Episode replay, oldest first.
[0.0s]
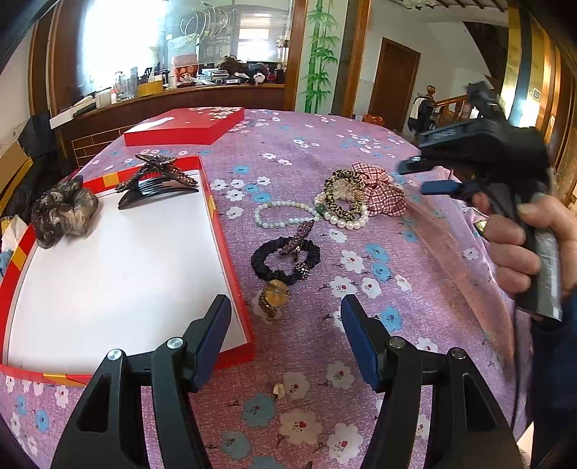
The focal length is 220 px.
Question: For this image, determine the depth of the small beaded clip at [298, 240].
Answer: 19.7 centimetres

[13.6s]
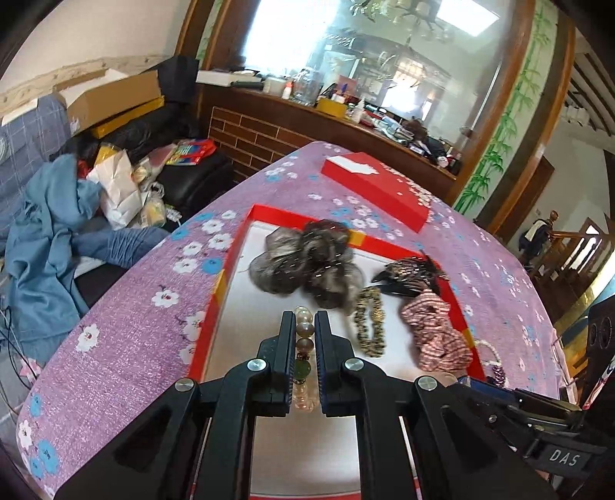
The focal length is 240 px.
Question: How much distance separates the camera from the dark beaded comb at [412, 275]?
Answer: 23.4 centimetres

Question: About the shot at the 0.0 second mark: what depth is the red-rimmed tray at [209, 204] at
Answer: 20.6 centimetres

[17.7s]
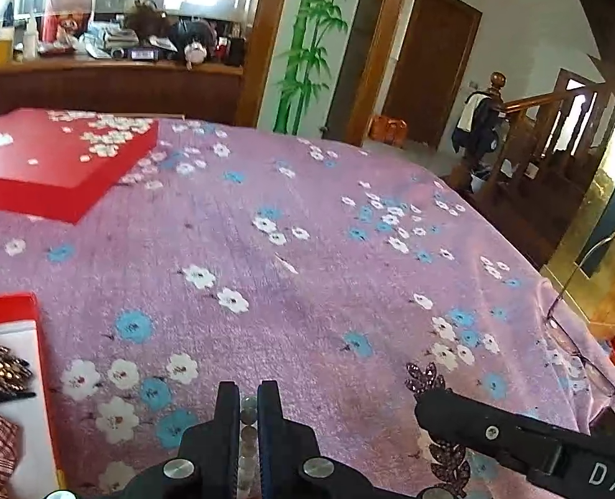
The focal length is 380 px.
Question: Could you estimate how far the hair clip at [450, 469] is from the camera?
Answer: 19.6 centimetres

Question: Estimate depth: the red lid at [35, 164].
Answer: 29.5 centimetres

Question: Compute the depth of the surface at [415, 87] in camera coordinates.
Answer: 426.5 centimetres

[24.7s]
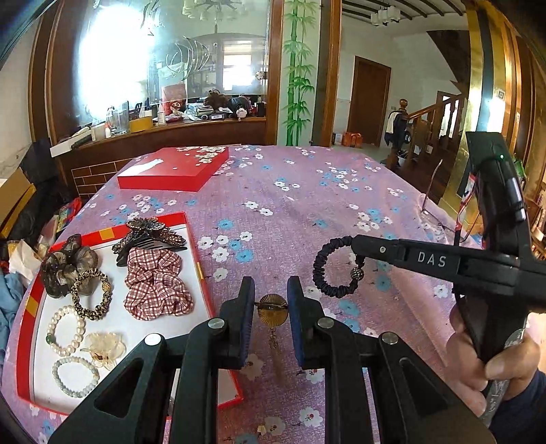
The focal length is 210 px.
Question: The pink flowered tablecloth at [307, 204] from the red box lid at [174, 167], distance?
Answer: 31.1 centimetres

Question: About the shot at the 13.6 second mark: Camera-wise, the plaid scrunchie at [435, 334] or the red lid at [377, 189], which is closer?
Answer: the plaid scrunchie

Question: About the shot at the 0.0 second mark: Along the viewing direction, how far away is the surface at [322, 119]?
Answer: 62.7 centimetres

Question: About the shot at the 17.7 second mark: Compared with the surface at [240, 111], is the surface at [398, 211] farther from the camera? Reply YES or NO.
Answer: NO

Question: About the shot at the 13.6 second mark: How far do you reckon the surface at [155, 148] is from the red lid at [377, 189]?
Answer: 81.7 centimetres

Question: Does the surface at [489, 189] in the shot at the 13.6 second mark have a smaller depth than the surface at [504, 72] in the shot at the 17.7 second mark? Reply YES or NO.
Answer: YES

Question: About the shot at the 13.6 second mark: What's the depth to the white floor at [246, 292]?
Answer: 19.6 centimetres

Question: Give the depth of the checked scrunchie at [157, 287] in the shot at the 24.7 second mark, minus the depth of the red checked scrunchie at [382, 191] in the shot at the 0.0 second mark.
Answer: -7.7 centimetres

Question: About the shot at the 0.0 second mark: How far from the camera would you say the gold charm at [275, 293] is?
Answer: 15.8 centimetres

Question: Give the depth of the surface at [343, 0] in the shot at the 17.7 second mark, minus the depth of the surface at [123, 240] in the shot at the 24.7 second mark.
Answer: 56.6 centimetres

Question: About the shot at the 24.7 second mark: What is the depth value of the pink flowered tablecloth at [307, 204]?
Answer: 39.0 centimetres

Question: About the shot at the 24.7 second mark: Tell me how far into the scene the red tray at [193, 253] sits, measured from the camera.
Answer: 24.6 centimetres

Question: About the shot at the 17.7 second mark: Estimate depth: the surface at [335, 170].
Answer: 57.4 centimetres

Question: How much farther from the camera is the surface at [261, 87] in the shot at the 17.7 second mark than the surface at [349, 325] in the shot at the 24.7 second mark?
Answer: 55.7 centimetres

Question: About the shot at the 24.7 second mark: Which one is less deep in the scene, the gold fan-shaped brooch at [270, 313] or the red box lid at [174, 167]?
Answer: the gold fan-shaped brooch

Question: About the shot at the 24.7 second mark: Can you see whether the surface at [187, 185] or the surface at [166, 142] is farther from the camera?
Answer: the surface at [166, 142]

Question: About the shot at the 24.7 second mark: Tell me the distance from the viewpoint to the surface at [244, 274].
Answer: 24.7 centimetres

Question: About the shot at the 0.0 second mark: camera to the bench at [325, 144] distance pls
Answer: 43.7 centimetres

